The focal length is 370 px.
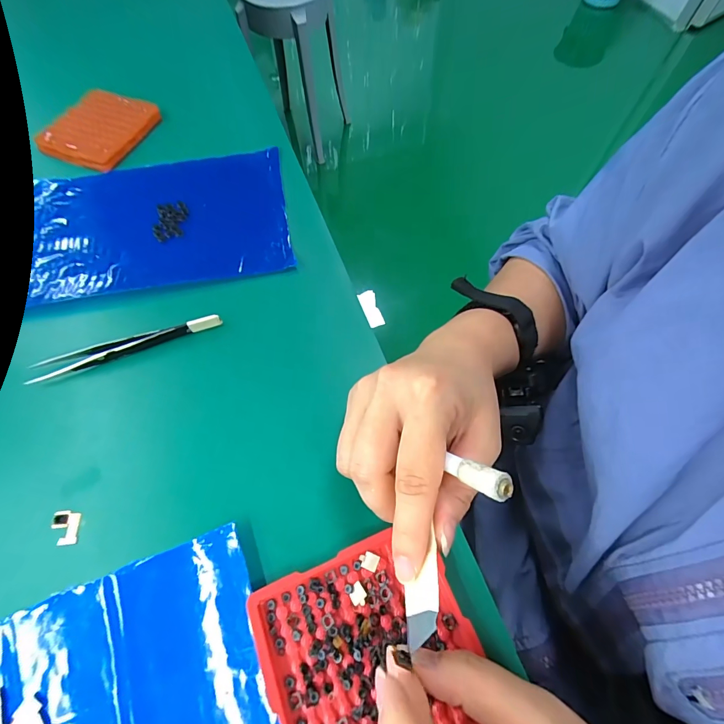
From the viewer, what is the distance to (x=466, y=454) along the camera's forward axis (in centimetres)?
17.6

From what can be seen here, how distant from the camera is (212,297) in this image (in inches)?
10.83

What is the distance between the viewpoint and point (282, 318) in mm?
276

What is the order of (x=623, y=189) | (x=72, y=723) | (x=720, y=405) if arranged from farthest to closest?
(x=623, y=189), (x=72, y=723), (x=720, y=405)

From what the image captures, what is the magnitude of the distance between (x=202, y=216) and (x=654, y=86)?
246.0 cm

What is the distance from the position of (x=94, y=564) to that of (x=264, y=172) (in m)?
0.319

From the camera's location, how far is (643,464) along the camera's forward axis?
0.564ft

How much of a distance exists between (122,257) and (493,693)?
13.82 inches

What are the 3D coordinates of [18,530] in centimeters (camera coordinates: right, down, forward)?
(-19.4, 9.5, 20.9)

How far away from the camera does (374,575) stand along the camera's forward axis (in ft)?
0.644

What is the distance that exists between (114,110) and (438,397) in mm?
436

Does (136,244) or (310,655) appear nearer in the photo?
(310,655)

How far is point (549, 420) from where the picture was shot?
0.870 feet

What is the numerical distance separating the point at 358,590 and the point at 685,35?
2.650 metres

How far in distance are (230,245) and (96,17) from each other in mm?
365

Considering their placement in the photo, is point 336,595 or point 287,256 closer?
point 336,595

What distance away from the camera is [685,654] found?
0.158 m

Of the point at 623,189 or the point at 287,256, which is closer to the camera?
the point at 623,189

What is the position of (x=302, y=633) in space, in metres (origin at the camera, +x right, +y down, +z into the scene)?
(-0.030, 0.137, 0.187)

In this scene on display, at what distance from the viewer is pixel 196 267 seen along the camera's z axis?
0.951 feet

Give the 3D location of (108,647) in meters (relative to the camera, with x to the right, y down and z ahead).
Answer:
(-0.130, 0.146, 0.190)

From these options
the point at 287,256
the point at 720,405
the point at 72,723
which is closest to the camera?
the point at 720,405

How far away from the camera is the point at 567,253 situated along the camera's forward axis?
0.909 feet
